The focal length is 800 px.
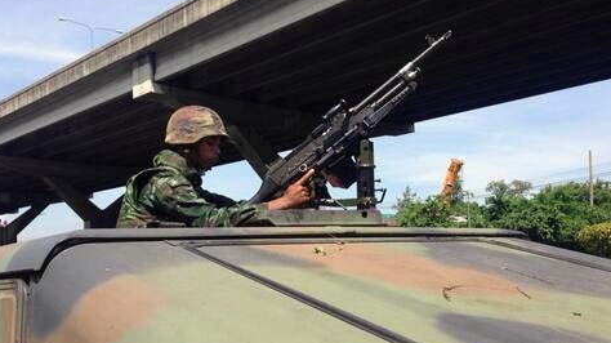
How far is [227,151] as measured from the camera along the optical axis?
25.9 m

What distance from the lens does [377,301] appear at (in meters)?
2.13

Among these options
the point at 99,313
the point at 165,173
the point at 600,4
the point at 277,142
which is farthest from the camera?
the point at 277,142

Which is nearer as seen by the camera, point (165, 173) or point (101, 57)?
point (165, 173)

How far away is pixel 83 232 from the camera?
227 cm

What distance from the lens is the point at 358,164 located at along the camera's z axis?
4.17 meters

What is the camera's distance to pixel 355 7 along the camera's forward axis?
13175 mm

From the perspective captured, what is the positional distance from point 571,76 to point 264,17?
7.40 m

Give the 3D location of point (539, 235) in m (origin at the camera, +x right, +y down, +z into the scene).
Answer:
(9.80, 2.67, 33.54)

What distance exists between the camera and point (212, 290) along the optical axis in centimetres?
202

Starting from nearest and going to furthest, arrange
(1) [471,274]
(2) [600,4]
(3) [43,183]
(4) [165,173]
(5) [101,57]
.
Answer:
1. (1) [471,274]
2. (4) [165,173]
3. (2) [600,4]
4. (5) [101,57]
5. (3) [43,183]

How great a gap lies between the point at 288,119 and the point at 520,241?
17.4m

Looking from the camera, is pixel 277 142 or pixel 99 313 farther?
pixel 277 142

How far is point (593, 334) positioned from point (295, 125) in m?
19.1

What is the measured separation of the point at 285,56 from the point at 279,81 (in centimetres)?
203

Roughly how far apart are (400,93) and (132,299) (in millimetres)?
3986

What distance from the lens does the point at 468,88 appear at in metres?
18.7

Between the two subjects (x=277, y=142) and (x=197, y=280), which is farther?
(x=277, y=142)

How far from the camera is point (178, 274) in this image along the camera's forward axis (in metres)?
2.14

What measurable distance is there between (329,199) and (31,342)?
7.49ft

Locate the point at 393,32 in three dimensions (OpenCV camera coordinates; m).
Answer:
(1.61, -2.53, 14.58)

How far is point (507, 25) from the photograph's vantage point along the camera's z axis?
46.4 feet

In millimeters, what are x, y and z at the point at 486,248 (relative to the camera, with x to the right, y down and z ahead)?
(749, 317, 3309)
